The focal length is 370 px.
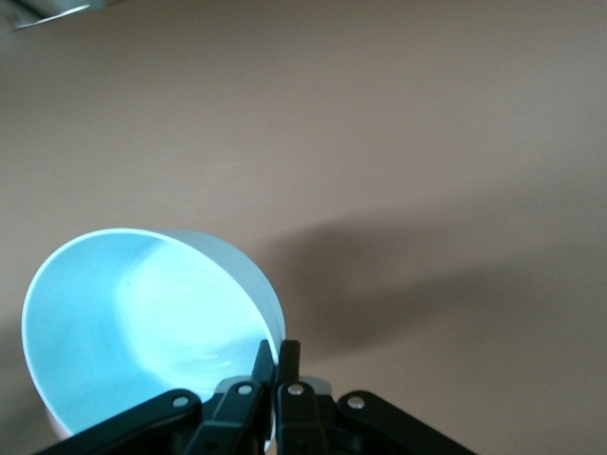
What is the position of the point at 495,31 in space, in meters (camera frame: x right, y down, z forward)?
(0.161, -0.167, 0.308)

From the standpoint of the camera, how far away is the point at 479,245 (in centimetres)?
31.8

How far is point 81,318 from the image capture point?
0.171 meters

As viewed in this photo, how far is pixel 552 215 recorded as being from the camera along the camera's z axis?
12.28 inches

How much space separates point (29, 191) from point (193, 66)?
0.654 ft

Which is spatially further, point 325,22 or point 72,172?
point 72,172

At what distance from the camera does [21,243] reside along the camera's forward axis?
35.6 cm

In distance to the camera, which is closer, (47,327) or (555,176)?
(47,327)

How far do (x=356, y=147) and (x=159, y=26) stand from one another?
21.0cm

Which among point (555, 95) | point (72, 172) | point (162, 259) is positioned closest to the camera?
point (162, 259)

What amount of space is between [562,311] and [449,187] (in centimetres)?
14.6

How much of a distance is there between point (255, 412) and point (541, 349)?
1.014ft

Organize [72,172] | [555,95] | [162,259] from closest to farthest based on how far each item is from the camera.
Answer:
[162,259]
[555,95]
[72,172]

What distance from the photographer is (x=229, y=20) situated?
0.325 meters

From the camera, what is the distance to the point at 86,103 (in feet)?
1.120

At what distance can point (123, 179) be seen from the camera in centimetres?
34.3

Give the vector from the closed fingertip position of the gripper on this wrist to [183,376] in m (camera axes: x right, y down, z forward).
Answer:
(-0.054, 0.019, 0.029)

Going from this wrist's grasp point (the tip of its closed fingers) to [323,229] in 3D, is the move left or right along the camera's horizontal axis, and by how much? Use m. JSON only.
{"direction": "right", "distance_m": 0.027}

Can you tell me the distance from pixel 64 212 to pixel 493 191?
39.6cm

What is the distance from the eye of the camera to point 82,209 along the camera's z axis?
1.143 ft

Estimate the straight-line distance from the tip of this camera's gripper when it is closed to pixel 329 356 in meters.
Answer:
0.185

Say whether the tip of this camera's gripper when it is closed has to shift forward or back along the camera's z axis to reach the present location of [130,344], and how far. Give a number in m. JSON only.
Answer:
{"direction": "forward", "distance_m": 0.025}

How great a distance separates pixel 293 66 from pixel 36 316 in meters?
0.269

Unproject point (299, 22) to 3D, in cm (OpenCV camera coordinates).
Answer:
(-0.6, -18.2, 32.1)

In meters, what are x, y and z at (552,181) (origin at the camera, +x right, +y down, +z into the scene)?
(0.211, -0.041, 0.311)

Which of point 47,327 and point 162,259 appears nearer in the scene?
point 47,327

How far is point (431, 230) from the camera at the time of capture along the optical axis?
12.64 inches
